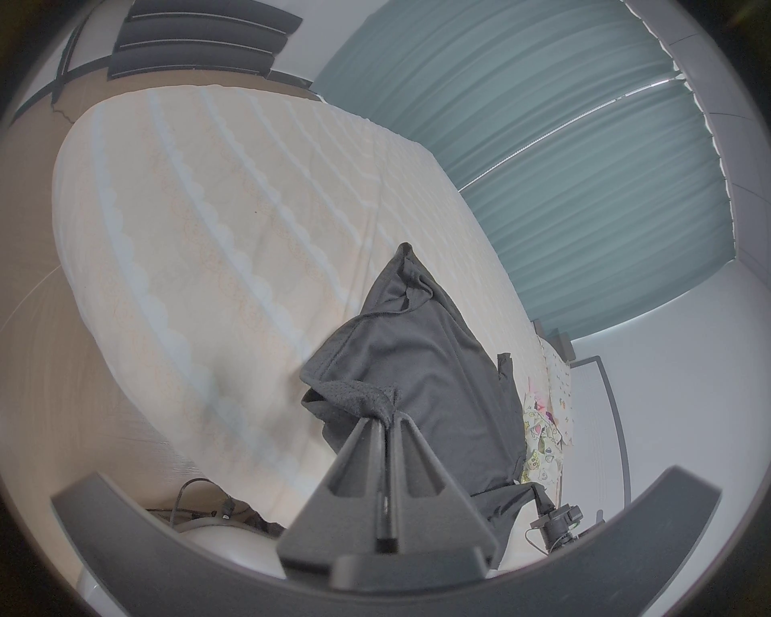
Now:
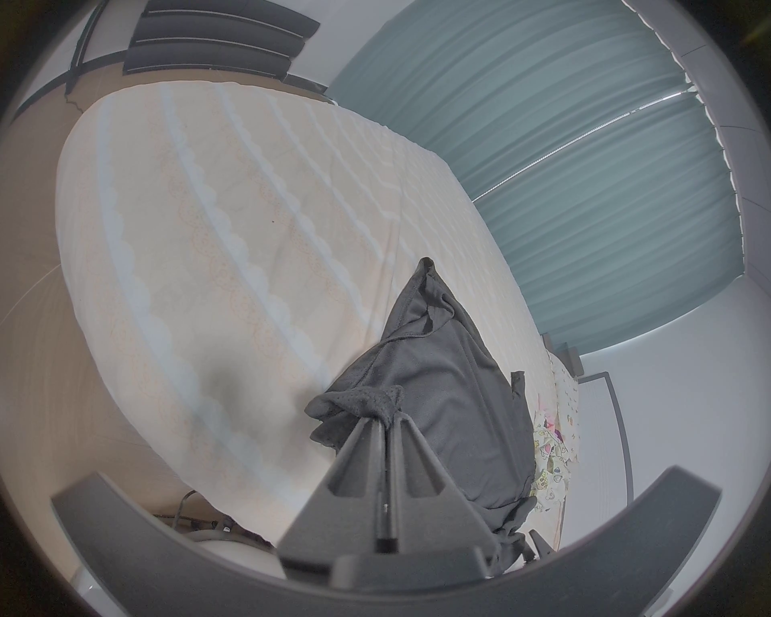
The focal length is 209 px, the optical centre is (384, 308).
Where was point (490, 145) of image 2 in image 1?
[475, 134]
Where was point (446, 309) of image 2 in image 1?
[425, 289]
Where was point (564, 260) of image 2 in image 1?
[552, 247]
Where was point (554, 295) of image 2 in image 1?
[543, 281]
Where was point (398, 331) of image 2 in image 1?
[375, 308]
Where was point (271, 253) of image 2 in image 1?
[254, 240]
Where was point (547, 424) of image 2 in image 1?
[537, 406]
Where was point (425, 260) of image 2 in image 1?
[404, 245]
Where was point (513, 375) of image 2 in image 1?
[500, 357]
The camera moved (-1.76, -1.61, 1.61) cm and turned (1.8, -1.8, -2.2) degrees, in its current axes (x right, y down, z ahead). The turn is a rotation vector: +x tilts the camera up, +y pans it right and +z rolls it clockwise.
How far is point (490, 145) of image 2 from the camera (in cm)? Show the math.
In image 1: (475, 134)
Lens distortion: too large to triangulate
Estimated depth ≈ 112.4 cm
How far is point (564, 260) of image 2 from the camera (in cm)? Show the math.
In image 1: (552, 247)
Lens distortion: too large to triangulate
Estimated depth ≈ 124.6 cm
